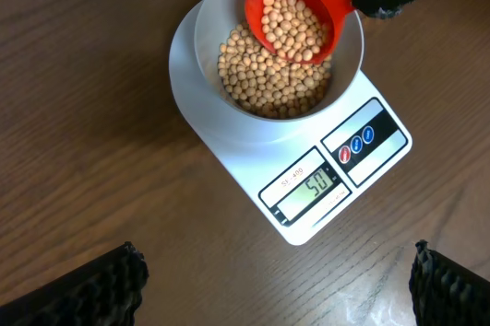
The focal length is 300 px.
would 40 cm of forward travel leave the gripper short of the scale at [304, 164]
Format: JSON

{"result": false}

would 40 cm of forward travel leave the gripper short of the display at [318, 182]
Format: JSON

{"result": false}

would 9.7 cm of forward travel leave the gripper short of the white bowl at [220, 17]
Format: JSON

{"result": true}

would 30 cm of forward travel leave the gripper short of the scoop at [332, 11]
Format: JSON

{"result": false}

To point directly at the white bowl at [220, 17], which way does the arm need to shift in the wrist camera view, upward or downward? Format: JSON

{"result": "up"}

